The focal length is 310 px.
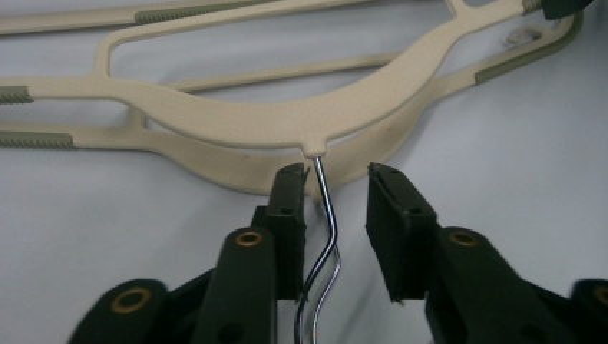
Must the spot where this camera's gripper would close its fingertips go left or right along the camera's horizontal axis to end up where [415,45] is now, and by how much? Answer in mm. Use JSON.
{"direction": "right", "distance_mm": 33}

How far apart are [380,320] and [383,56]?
13.5cm

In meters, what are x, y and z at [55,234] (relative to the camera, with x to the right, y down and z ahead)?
(-0.099, 0.025, 0.122)

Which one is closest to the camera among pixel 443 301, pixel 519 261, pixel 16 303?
pixel 443 301

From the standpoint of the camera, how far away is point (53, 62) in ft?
0.52

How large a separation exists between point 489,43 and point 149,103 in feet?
0.64

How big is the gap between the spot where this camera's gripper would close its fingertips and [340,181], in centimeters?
2.5

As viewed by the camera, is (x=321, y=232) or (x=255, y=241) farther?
(x=321, y=232)

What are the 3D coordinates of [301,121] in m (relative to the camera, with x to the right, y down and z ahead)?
(-0.001, -0.014, 0.088)

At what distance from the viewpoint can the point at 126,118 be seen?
14.4cm

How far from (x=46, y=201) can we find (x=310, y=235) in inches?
4.32

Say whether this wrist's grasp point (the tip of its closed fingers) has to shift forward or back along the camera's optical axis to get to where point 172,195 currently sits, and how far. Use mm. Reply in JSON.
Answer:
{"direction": "forward", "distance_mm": 19}

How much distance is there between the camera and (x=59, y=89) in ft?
0.34

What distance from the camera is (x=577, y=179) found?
15.1 centimetres

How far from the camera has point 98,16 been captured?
17.0 cm

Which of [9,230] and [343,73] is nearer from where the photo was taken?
[9,230]

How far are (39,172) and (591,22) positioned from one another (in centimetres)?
32.7

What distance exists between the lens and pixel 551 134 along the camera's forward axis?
163mm

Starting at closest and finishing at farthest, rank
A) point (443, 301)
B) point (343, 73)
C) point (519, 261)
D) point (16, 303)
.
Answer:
point (443, 301) < point (16, 303) < point (519, 261) < point (343, 73)

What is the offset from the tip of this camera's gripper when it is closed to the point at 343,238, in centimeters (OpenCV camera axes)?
(0.7, 2.0, 1.7)

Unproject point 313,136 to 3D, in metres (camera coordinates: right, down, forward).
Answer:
(0.002, -0.010, 0.087)

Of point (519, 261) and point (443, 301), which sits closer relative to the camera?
point (443, 301)

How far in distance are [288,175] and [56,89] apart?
8.4 cm

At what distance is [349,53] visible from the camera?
0.581 ft

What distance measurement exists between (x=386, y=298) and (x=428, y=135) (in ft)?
0.27

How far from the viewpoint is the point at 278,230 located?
0.08 metres

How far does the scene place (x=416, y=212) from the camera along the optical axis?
0.251 feet
